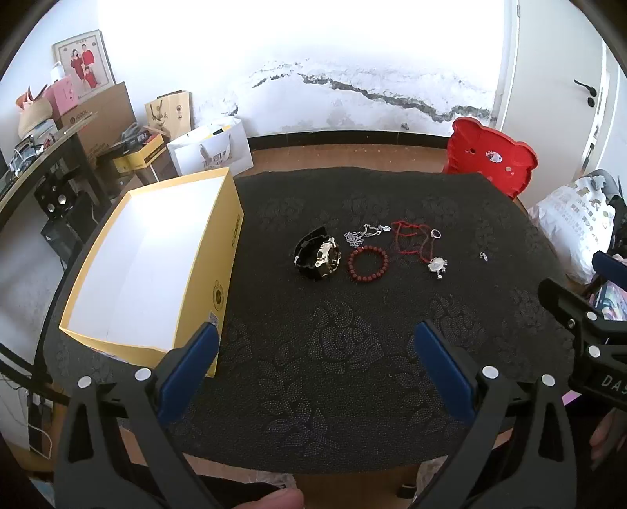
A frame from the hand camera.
front-most of the black patterned cloth near <352, 352>, the red plastic chair near <489, 156> - The black patterned cloth.
the open yellow box near <231, 250> to pixel <386, 80> dist - 154.0 centimeters.
spatial distance the white paper bag near <211, 150> to the silver pendant near <437, 266> - 124.6 centimeters.
